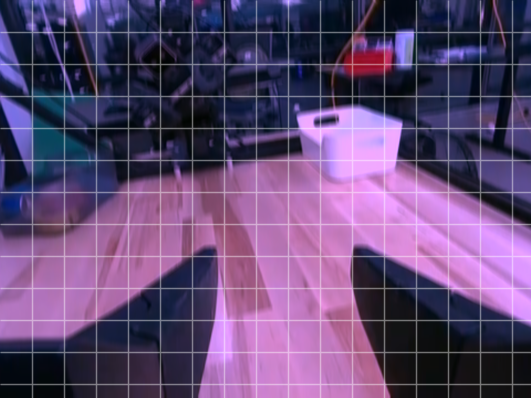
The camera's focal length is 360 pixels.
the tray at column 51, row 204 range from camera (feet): 1.7
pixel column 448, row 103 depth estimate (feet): 13.5
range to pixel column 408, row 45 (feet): 7.3
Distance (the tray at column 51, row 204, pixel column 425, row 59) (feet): 8.4
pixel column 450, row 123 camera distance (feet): 11.8
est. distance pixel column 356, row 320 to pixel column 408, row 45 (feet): 7.6
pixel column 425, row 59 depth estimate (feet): 8.0
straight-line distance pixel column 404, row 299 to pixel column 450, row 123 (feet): 13.2
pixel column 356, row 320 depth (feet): 1.0
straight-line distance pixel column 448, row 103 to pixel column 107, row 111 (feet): 13.4
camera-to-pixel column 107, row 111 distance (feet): 3.6
